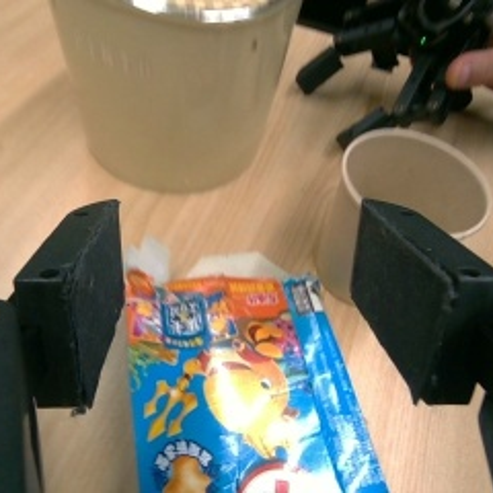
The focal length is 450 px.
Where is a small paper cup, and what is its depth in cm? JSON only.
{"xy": [415, 190], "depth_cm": 25.6}
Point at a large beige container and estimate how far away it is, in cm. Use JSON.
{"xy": [175, 93], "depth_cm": 23.9}
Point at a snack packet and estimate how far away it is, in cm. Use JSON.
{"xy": [241, 391], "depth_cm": 21.0}
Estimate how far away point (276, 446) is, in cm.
19.9
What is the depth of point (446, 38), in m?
0.308
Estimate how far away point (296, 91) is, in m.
0.397
